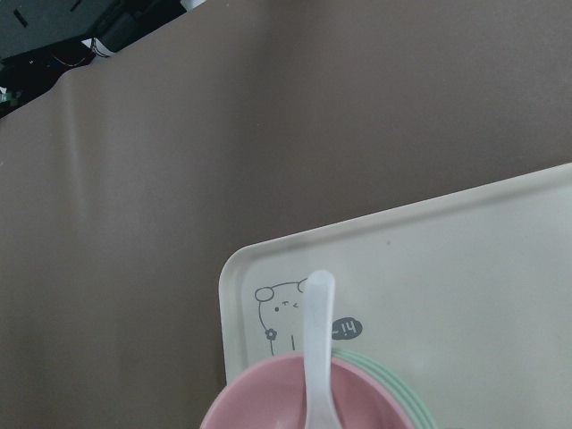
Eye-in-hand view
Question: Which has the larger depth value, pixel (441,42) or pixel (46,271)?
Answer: pixel (46,271)

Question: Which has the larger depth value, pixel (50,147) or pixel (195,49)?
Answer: pixel (50,147)

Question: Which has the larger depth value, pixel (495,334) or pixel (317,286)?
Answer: pixel (317,286)

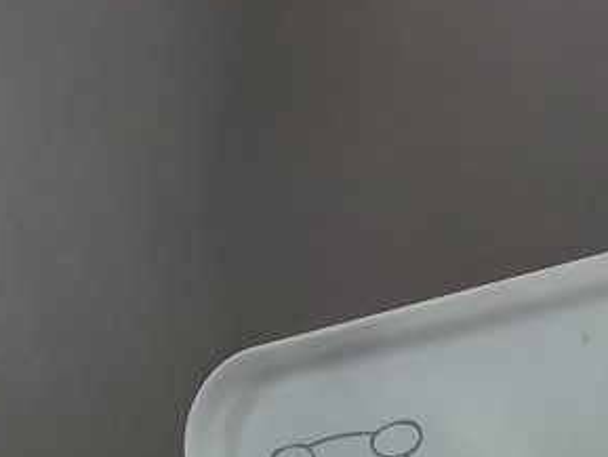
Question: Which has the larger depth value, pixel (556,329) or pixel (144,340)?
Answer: pixel (144,340)

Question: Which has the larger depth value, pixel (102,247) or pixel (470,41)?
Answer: pixel (102,247)

